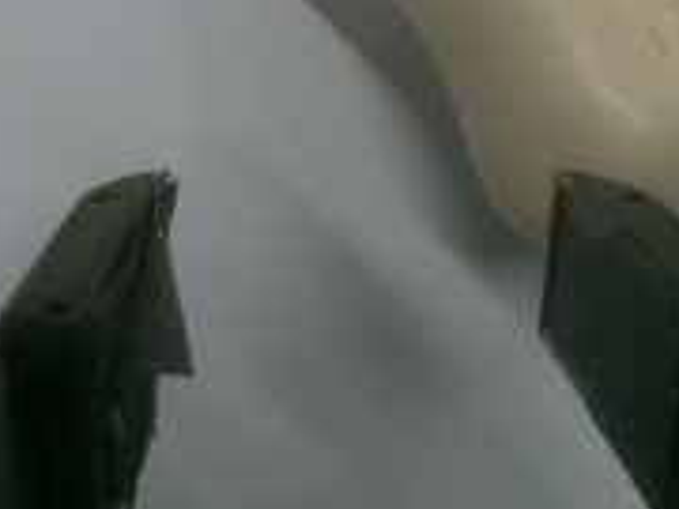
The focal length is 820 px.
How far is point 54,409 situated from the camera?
69mm

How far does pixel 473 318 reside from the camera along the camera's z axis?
14.8 cm

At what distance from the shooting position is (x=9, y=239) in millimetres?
132

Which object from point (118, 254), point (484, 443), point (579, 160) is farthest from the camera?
point (484, 443)

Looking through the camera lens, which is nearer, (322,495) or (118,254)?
(118,254)

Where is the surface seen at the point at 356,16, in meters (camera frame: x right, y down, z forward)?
(0.003, -0.044, 0.148)

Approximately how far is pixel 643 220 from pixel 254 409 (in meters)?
0.075

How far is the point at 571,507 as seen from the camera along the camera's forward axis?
5.85 inches

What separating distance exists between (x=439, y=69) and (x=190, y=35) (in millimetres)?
44

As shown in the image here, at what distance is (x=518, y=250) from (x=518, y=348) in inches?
0.68

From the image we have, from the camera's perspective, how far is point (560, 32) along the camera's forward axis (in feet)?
0.401

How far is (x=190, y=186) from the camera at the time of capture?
139 millimetres

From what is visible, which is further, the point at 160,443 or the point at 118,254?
the point at 160,443

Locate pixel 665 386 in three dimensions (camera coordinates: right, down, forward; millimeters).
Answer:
(29, 11, 76)

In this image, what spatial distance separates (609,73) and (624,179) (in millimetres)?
16

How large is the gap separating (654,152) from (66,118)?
9.4cm

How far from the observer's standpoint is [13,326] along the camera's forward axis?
0.219 feet

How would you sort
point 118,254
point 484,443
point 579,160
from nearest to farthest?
point 118,254 < point 579,160 < point 484,443

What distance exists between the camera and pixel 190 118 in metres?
0.140

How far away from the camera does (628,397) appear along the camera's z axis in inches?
3.28

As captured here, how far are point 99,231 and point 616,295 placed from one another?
52 millimetres

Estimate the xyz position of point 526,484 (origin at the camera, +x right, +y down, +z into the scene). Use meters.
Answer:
(0.032, 0.039, 0.147)

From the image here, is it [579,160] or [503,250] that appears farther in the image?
[503,250]
